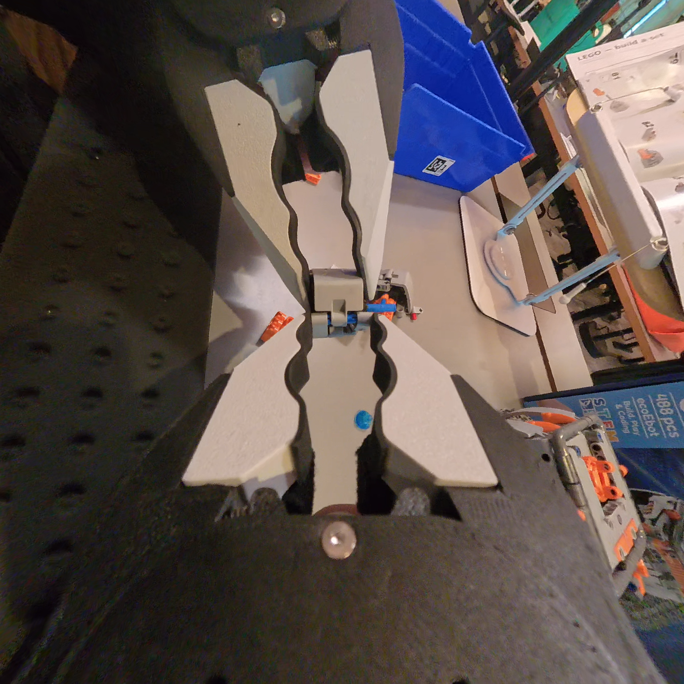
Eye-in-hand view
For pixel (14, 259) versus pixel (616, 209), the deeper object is pixel (616, 209).
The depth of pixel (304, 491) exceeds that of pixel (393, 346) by 3.8 inches.
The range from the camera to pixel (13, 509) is 4.7 inches.
